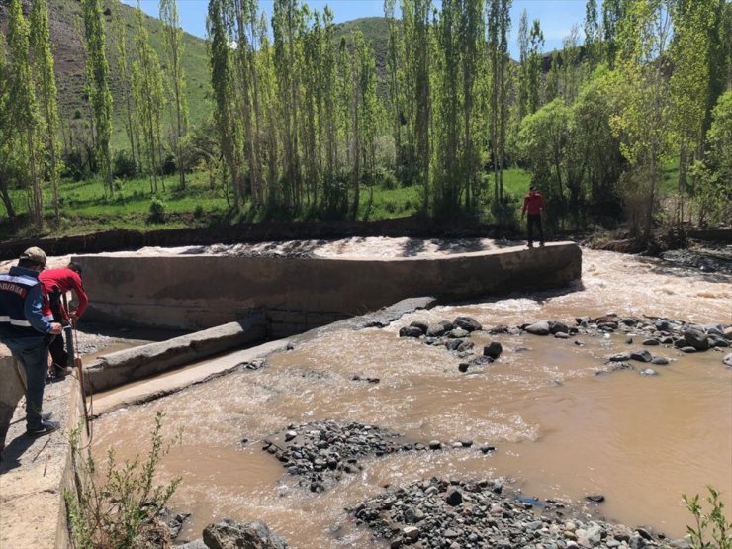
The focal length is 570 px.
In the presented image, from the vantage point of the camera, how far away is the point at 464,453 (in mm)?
6238

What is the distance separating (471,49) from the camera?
861 inches

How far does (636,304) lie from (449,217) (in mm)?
10514

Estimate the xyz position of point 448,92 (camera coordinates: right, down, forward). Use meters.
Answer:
(3.24, -7.13, 22.28)

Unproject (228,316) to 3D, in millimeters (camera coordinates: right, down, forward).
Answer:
(-3389, 1020, 13969)

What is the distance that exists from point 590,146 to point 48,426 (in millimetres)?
19500

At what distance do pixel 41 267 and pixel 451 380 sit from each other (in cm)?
556

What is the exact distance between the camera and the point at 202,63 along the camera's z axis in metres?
68.9

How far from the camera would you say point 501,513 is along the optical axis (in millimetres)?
4949

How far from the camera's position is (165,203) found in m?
26.3

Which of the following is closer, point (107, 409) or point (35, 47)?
point (107, 409)

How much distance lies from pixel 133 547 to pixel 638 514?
4213 mm

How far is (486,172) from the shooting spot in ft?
91.3

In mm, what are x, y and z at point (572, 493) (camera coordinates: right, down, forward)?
(1964, 2082, 5418)

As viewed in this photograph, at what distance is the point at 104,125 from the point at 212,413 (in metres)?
26.4

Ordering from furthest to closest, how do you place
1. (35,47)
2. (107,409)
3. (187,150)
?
1. (187,150)
2. (35,47)
3. (107,409)

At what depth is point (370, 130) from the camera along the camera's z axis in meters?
32.5

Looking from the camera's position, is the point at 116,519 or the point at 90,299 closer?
the point at 116,519

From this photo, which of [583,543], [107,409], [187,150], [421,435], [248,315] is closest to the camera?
[583,543]

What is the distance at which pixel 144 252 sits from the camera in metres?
20.8

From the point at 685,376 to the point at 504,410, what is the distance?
300 centimetres

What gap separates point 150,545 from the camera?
4473mm

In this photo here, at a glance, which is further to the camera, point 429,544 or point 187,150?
point 187,150
